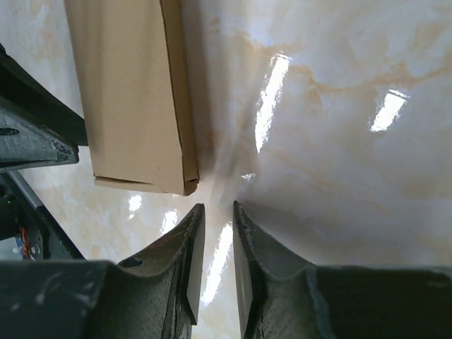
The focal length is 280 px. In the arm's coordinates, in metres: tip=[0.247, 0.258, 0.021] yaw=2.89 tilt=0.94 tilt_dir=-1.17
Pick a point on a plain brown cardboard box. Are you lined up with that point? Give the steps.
Plain brown cardboard box: pixel (128, 42)
Where the gripper would land if it went straight down: (229, 205)
Offset right in the picture: about -0.042 m
Offset up in the picture: about 0.086 m
Picture right, in the arm's axes = (cos(yaw), sin(yaw)) = (cos(2.89), sin(2.89)) = (-0.969, 0.249)
Picture up, in the arm's axes = (-sin(yaw), cos(yaw)) = (-0.249, -0.969)
Move = offset right * picture right + offset up * picture up = -0.042 * (-0.969, 0.249) + 0.086 * (-0.249, -0.969) = (0.019, -0.094) m
Target = tip + move = (0.247, 0.258) + (0.019, -0.094) = (0.266, 0.164) m
Length of the move = sqrt(0.019^2 + (-0.094)^2) = 0.096 m
Lined up (within 0.02 m)? 0.096 >= 0.02, so no
